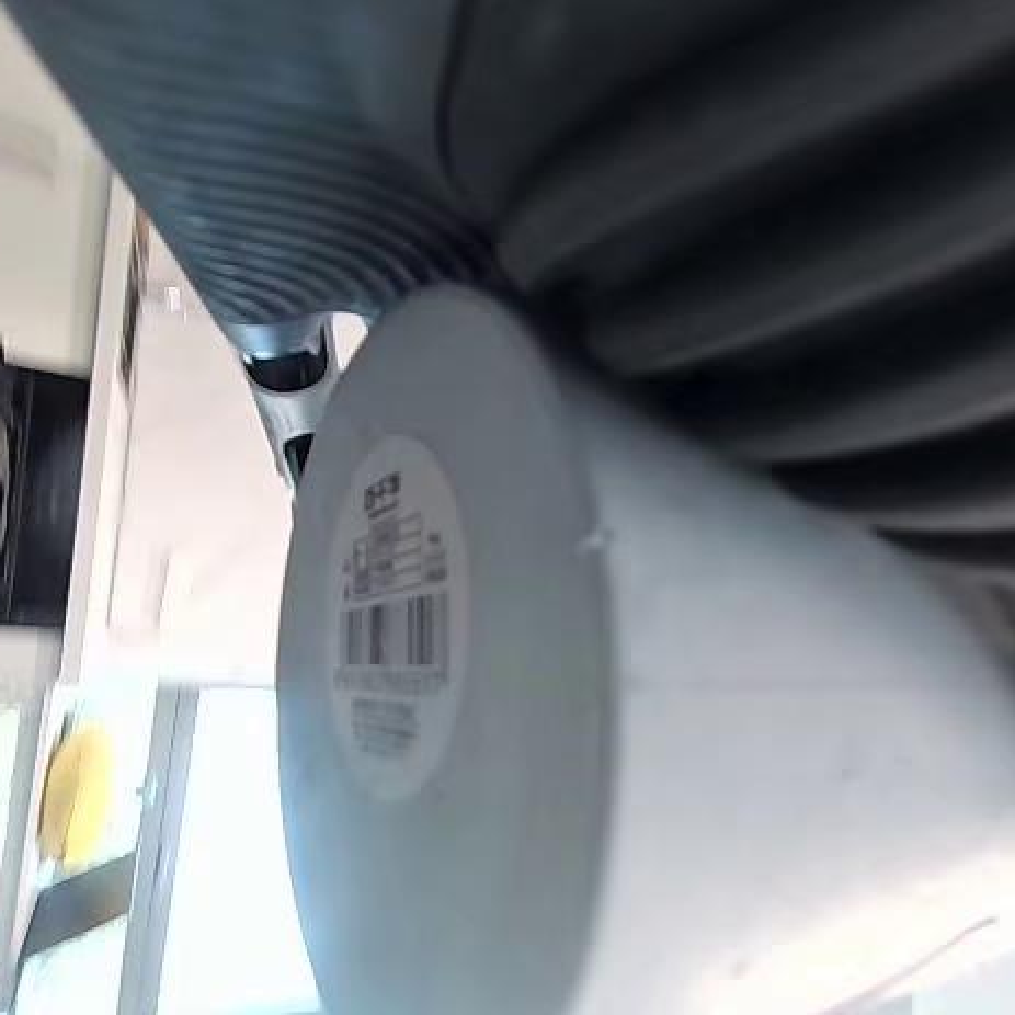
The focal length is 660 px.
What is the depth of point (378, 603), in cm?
8.6
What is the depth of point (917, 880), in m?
0.063
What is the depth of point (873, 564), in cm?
6.6
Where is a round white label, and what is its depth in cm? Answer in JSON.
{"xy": [395, 621], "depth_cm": 8.3}
